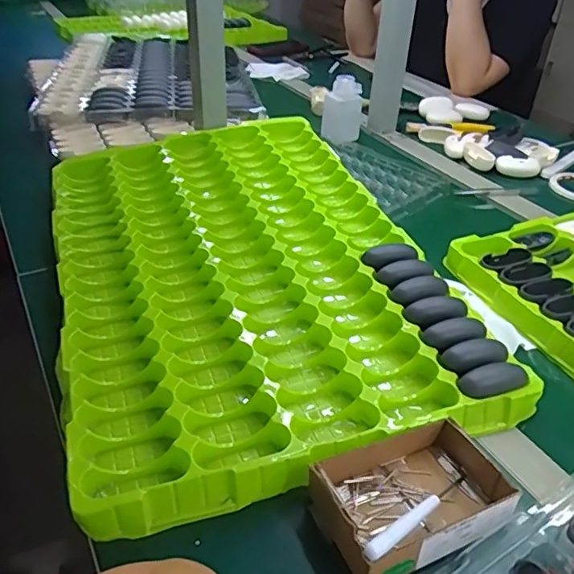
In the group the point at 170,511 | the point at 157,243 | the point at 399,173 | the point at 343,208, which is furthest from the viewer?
the point at 399,173

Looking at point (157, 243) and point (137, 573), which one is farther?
point (157, 243)

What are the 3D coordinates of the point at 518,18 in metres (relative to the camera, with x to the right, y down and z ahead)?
(0.494, -0.573, 1.147)

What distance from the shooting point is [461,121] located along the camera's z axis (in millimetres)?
1071

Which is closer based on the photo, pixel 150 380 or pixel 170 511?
pixel 170 511

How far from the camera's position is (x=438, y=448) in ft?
1.459

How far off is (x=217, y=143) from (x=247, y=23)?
3.404 feet

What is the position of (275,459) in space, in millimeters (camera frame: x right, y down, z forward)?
(-8, 122, 381)

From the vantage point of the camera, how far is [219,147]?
771 mm

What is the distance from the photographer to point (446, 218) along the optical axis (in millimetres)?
801

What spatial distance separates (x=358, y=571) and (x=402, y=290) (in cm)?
28.2

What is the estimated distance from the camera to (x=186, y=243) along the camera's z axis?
0.624m

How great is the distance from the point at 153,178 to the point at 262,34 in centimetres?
111.5

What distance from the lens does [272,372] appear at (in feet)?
1.540

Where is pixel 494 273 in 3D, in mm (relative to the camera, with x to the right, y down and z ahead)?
(232, -15, 602)

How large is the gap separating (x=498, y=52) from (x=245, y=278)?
0.930 m

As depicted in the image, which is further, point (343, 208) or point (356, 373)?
point (343, 208)

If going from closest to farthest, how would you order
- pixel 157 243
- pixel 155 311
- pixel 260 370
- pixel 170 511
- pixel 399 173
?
pixel 170 511 < pixel 260 370 < pixel 155 311 < pixel 157 243 < pixel 399 173

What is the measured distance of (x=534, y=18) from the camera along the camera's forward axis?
1.156m

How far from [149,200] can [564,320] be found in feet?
1.685

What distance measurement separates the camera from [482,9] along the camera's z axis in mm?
1197

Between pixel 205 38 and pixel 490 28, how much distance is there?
2.400 feet

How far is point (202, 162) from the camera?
76.7cm
